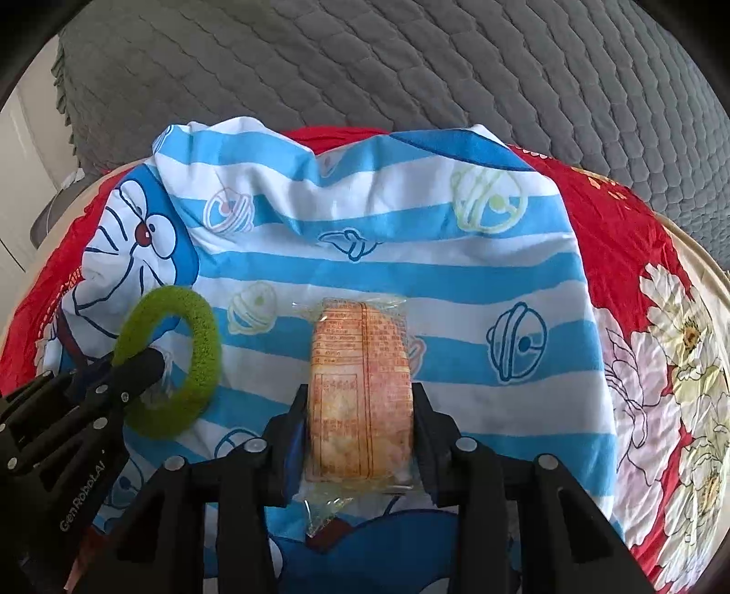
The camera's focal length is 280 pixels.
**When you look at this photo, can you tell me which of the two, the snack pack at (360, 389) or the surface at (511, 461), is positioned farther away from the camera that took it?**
the snack pack at (360, 389)

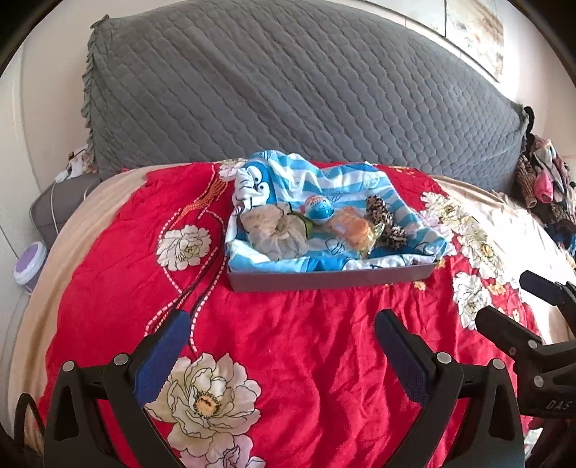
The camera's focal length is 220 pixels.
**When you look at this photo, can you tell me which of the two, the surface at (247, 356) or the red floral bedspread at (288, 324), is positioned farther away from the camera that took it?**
the red floral bedspread at (288, 324)

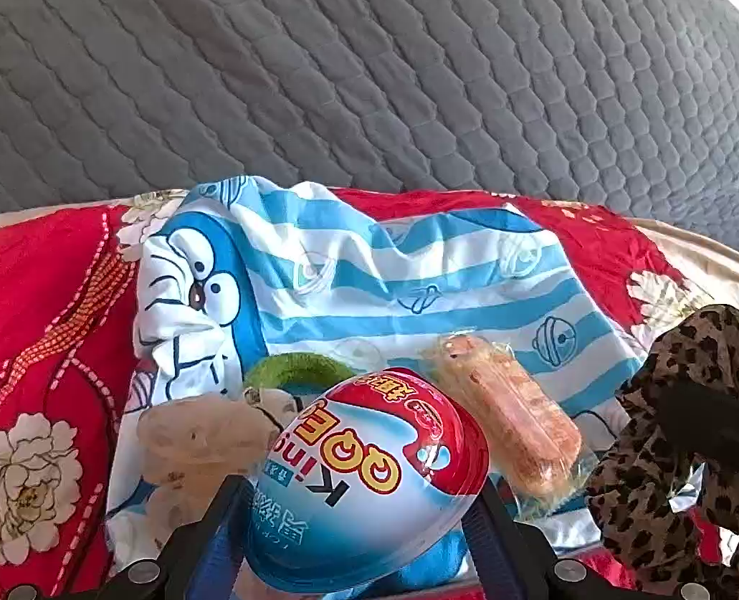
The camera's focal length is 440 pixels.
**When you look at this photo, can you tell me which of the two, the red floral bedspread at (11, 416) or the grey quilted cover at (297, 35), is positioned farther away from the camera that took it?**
the grey quilted cover

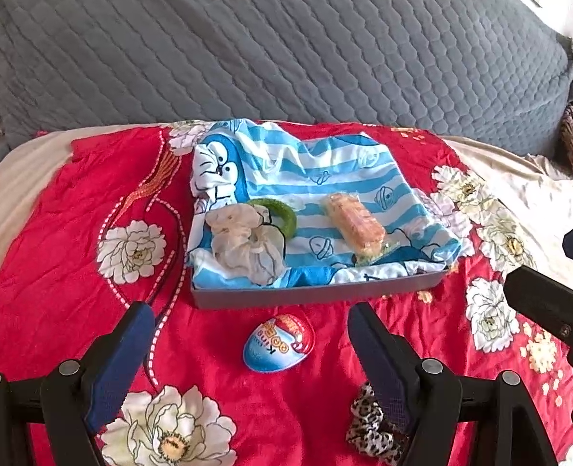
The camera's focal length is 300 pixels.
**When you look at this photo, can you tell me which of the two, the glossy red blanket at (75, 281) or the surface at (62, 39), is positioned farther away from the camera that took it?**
the surface at (62, 39)

